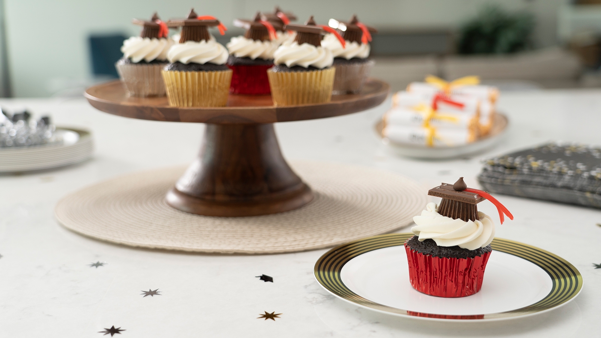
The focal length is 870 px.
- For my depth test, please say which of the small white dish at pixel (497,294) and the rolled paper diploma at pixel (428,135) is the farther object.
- the rolled paper diploma
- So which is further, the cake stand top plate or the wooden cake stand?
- the wooden cake stand
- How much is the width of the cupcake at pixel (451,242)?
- 62 mm
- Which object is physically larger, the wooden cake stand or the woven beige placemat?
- the woven beige placemat
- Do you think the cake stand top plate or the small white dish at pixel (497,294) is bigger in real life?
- the cake stand top plate
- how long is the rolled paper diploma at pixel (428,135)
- 116 mm
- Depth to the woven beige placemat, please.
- 805 mm
